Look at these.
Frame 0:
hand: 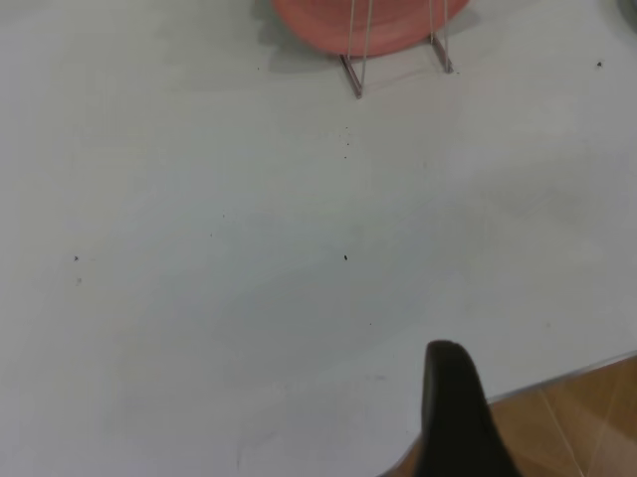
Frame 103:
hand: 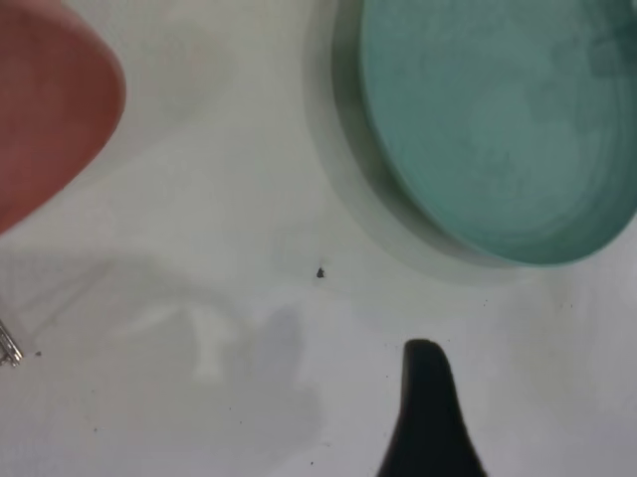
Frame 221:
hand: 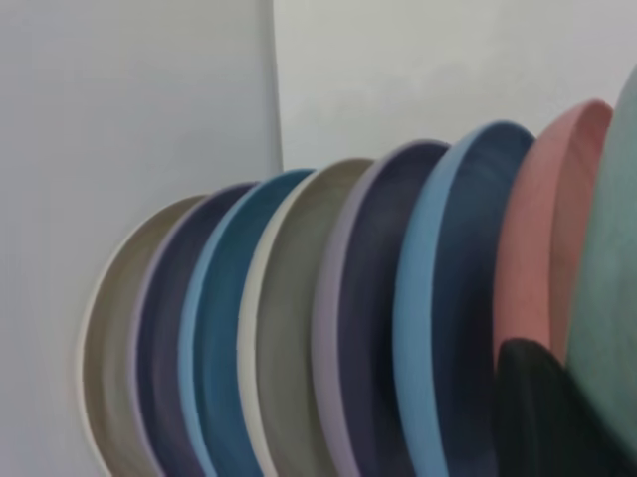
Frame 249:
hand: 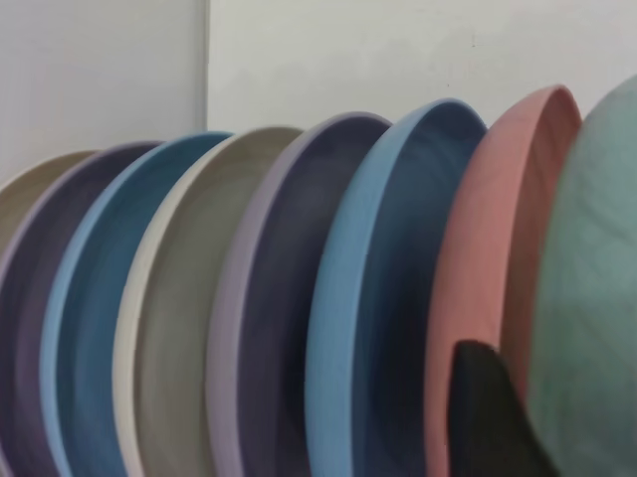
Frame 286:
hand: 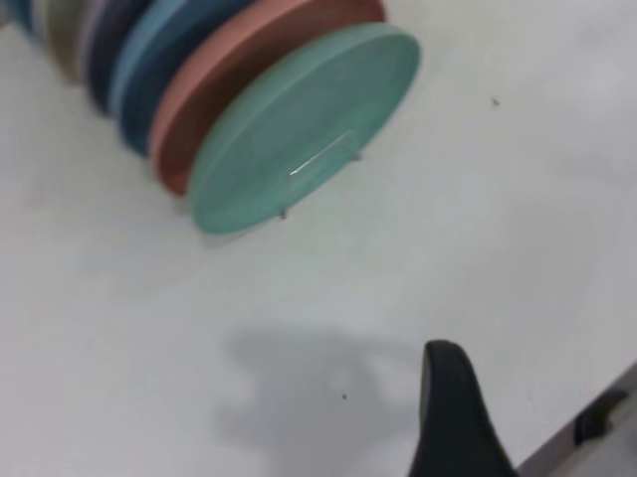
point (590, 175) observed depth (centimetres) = 53.8
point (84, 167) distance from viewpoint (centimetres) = 53.3
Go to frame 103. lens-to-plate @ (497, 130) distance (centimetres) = 34.0
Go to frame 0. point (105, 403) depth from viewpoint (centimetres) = 43.8
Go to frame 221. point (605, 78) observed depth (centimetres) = 37.6
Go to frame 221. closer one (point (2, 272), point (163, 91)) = point (2, 272)
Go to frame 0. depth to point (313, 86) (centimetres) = 55.6
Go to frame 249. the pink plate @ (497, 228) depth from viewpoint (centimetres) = 16.3
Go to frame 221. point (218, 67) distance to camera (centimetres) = 49.5
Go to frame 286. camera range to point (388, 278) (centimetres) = 52.4
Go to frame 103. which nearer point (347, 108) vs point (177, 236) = point (177, 236)
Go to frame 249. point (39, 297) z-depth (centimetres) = 25.9
